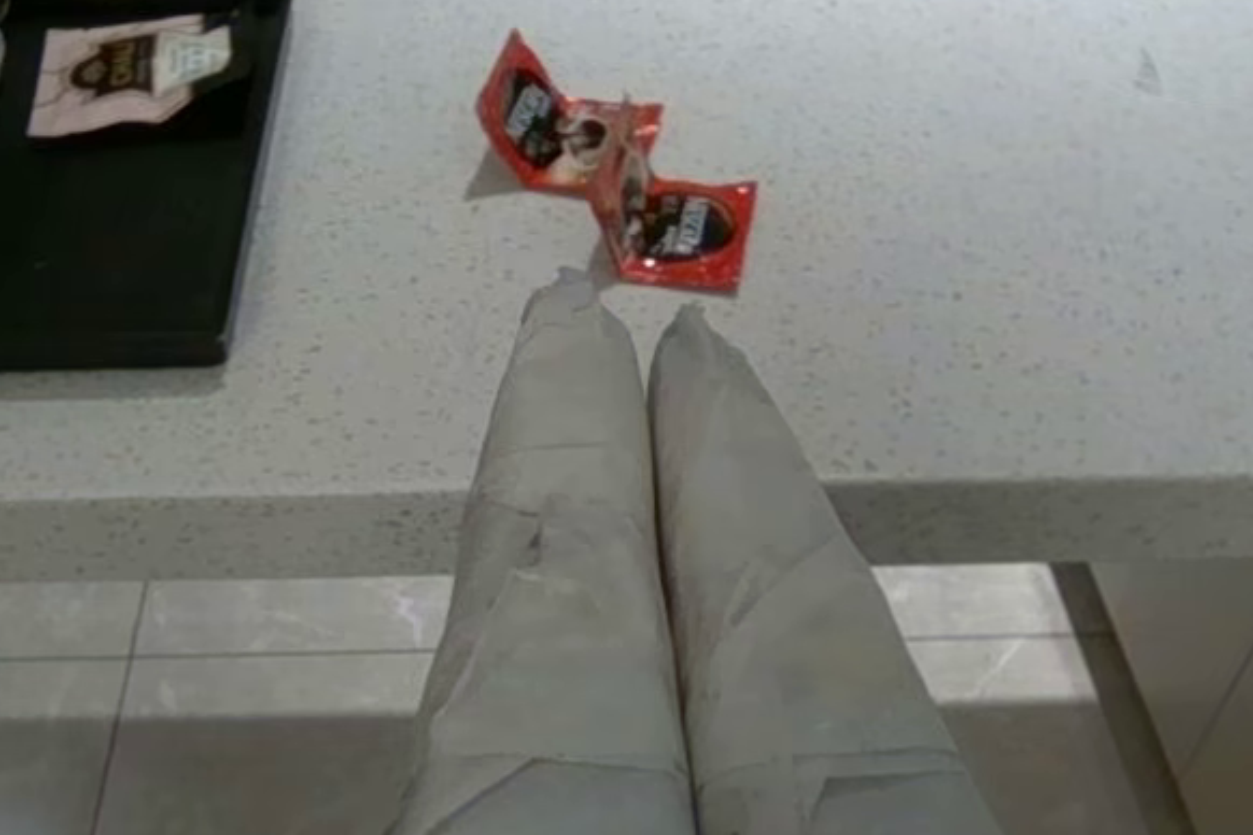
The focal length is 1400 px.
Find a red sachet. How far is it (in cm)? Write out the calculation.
Location: (674, 224)
Edge pixels: (590, 203), (749, 232)
Size in pixels = sqrt((749 - 590)^2 + (232 - 203)^2) = 162 px
Real size ≈ 5.7 cm
Distance = focal length * real size / size in pixels = 1400 * 5.7 / 162 = 49.3 cm
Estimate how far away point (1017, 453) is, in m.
0.410
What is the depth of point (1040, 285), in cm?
46.6
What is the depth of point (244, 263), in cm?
47.1
